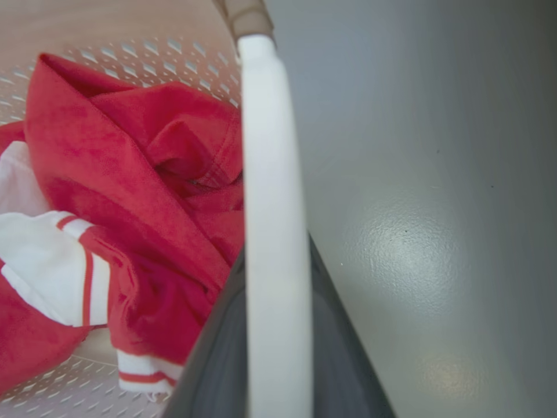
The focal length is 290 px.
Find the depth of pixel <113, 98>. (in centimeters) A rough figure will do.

15 centimeters

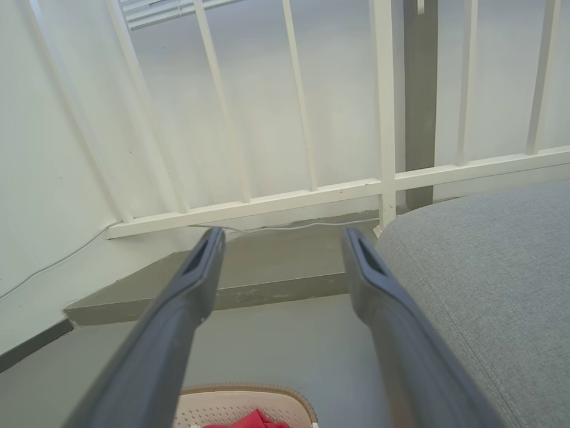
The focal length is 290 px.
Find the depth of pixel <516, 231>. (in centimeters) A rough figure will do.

36 centimeters

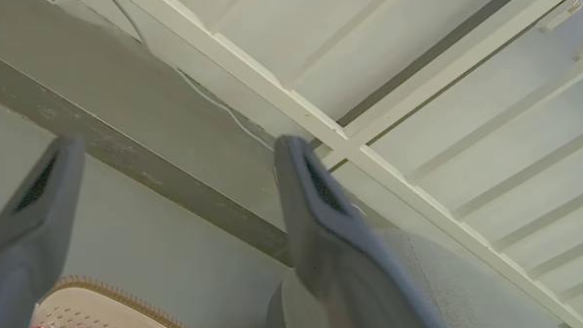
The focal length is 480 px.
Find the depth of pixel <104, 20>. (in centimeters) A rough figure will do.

92 centimeters

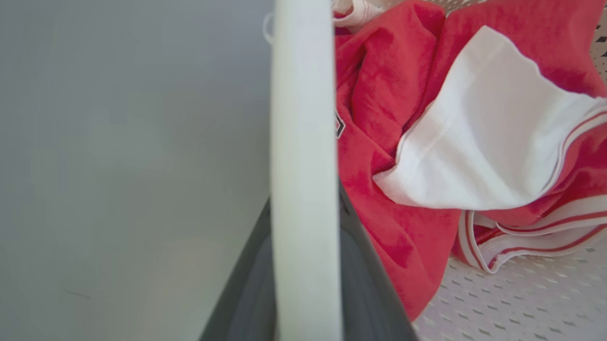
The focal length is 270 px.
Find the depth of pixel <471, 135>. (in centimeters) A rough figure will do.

13 centimeters

